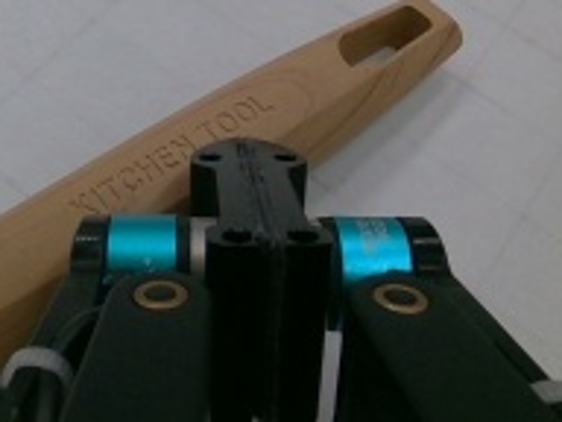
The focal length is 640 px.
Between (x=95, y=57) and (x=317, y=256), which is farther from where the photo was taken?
(x=95, y=57)

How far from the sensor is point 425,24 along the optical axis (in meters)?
0.130

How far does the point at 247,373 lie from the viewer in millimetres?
78

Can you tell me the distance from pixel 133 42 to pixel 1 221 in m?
0.062

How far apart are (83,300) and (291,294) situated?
0.024 m

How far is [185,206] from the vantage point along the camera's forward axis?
0.097 meters

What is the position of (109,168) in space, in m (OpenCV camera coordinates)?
(-0.026, -0.006, 0.092)

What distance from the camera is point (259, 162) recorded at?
0.302 ft

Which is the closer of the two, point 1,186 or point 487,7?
point 1,186

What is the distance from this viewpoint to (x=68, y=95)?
0.127 meters

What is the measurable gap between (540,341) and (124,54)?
9.8 centimetres

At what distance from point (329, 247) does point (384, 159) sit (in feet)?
0.199

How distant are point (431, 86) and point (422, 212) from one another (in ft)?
0.099

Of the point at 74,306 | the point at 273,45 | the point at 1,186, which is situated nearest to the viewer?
the point at 74,306

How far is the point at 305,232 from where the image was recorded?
78 millimetres

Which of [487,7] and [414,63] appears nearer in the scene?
[414,63]

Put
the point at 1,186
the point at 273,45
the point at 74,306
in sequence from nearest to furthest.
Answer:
the point at 74,306 → the point at 1,186 → the point at 273,45

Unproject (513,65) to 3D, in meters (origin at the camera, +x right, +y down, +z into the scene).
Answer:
(0.051, -0.032, 0.148)

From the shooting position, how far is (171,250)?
7.8 centimetres

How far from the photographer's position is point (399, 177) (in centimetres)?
13.2

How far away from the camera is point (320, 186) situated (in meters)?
0.123

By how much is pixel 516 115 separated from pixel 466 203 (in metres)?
0.025

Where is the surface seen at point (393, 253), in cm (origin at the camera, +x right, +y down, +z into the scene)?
(1.3, 0.5, 8.2)
